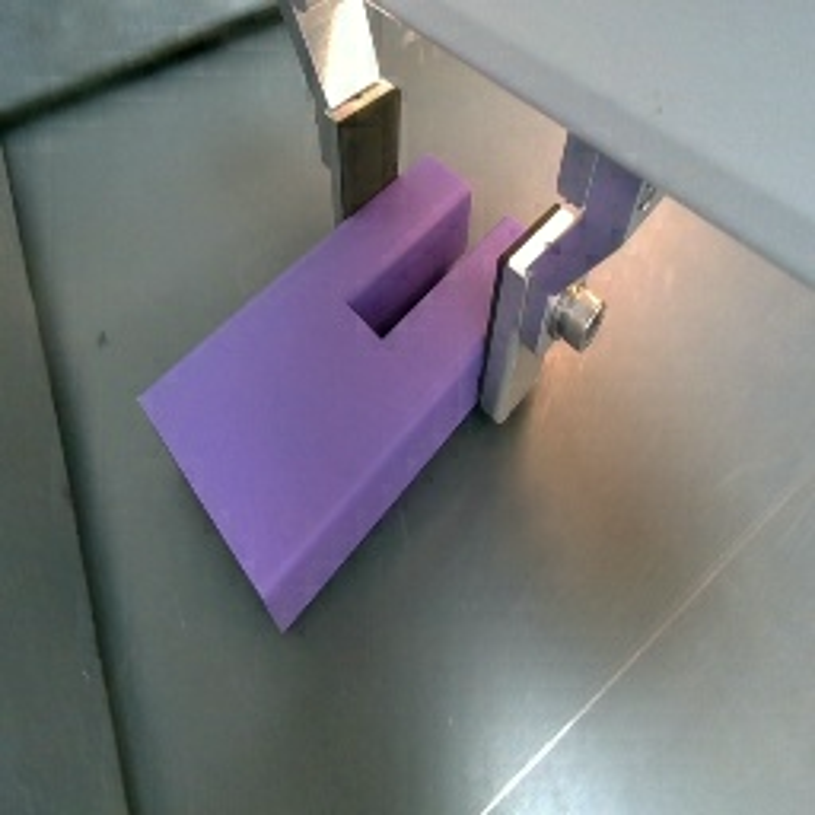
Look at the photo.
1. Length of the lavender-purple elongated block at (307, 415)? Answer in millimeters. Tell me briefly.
Measured along its longest side, the lavender-purple elongated block at (307, 415) is about 100 mm.
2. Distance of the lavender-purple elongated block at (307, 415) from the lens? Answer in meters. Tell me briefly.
The camera is separated from the lavender-purple elongated block at (307, 415) by 0.118 m.
